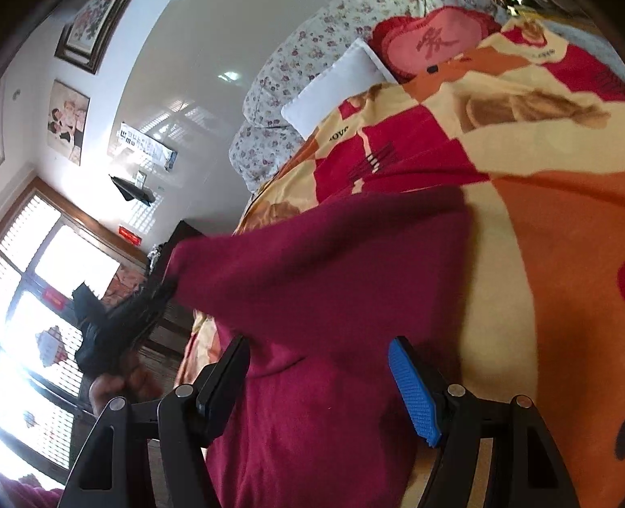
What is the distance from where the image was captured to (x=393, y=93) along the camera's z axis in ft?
1.397

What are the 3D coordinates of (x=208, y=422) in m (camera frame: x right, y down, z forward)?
(-0.034, 0.053, 0.061)

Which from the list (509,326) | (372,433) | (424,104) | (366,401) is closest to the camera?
(509,326)

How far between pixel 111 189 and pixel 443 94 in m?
2.358

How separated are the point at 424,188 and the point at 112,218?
104.70 inches

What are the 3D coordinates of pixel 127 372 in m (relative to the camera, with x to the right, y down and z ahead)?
(-0.222, 0.134, 0.211)

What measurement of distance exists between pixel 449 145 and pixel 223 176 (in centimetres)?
152.3

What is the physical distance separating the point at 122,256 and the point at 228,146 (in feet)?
5.574

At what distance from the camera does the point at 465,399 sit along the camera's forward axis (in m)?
0.062

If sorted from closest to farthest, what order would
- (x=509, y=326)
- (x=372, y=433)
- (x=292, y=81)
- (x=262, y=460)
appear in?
(x=509, y=326)
(x=372, y=433)
(x=262, y=460)
(x=292, y=81)

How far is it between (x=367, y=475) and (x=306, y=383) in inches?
4.55

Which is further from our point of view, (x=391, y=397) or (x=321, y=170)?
(x=321, y=170)

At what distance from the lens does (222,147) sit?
1.345 meters

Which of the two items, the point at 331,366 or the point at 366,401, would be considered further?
the point at 331,366

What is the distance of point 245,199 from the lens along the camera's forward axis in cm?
162.6

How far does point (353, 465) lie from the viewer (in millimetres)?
135

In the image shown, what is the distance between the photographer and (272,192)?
54.0 cm

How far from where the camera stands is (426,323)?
0.534 ft

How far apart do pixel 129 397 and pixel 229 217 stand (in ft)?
5.508

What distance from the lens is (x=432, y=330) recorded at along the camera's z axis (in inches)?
6.24

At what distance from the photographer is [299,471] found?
0.529ft

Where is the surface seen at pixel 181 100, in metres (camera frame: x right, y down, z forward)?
(-0.752, -0.909, 1.104)
